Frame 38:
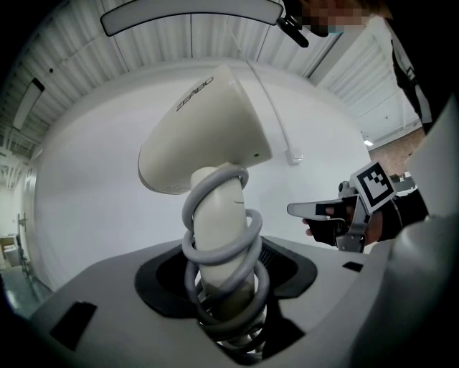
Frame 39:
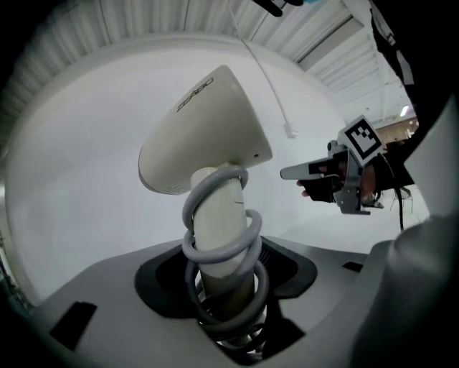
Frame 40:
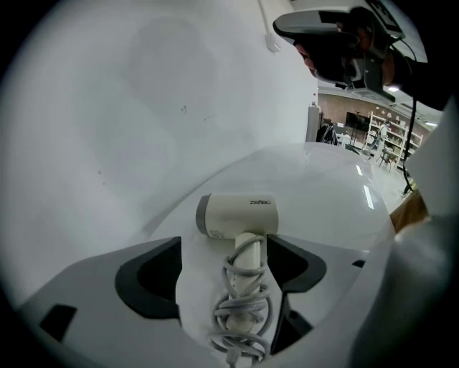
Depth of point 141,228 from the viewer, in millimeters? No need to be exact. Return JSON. {"estimate_mm": 263}
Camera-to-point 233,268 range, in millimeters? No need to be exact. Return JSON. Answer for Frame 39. {"estimate_mm": 70}
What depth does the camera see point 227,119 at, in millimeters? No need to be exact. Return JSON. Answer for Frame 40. {"estimate_mm": 355}
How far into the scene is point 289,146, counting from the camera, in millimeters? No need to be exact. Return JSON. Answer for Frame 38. {"estimate_mm": 593}
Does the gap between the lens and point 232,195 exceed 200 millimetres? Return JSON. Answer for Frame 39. {"estimate": false}
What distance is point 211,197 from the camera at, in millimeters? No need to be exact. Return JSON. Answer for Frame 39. {"estimate_mm": 83}
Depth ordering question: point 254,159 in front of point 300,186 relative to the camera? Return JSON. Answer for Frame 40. {"estimate": false}
